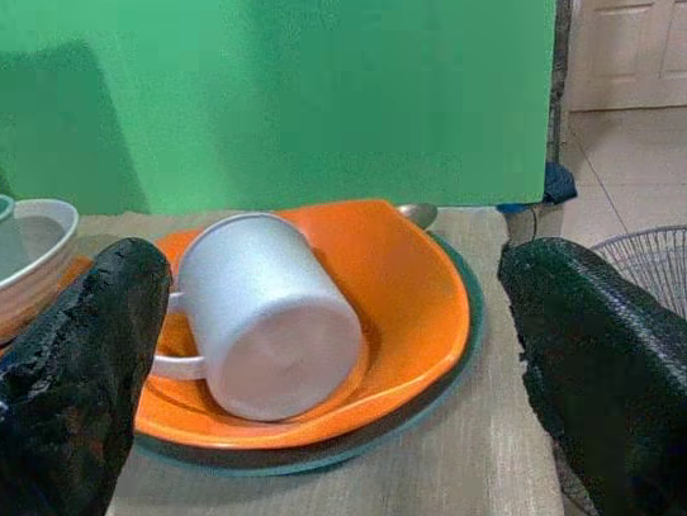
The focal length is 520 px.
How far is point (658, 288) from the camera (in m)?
0.692
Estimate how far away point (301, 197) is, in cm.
47.7
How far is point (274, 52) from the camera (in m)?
0.416
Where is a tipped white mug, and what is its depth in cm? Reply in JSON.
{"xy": [266, 311], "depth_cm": 22.8}
